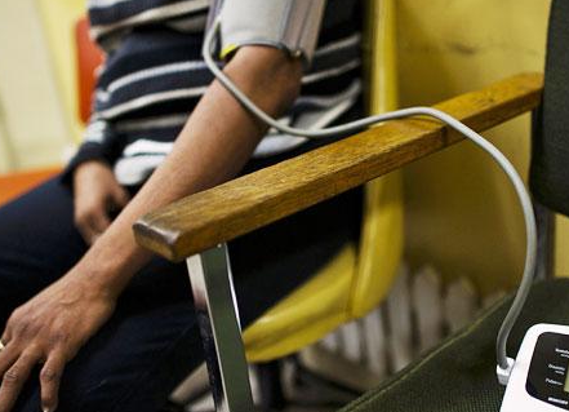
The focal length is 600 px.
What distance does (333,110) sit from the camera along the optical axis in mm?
820

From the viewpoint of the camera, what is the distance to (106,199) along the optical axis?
0.85 meters

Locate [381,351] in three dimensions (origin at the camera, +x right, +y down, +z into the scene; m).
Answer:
(0.20, 0.29, 1.20)

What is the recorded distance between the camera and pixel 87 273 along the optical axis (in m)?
0.63

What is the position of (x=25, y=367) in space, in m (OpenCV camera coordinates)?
(-0.25, 0.16, 0.58)

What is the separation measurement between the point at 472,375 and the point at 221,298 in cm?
26

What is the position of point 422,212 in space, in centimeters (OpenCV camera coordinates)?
(26, 1, 111)

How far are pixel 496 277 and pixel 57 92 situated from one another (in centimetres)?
163

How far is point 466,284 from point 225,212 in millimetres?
699

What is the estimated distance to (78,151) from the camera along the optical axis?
90 cm

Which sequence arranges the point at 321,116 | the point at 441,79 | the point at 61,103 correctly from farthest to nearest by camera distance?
the point at 61,103 → the point at 441,79 → the point at 321,116

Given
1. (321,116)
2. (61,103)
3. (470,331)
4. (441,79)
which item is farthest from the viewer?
(61,103)

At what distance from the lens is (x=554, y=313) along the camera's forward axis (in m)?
0.62

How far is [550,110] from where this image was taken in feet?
2.26

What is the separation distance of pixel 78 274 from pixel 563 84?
1.87 ft

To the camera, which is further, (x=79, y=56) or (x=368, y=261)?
(x=79, y=56)

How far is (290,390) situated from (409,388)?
0.86 metres

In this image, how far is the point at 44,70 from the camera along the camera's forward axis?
6.74ft

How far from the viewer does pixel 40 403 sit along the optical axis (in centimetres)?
58

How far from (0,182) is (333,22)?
36.6 inches

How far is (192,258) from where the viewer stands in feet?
1.49

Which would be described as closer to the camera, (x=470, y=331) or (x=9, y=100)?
(x=470, y=331)

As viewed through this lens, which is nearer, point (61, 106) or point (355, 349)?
point (355, 349)
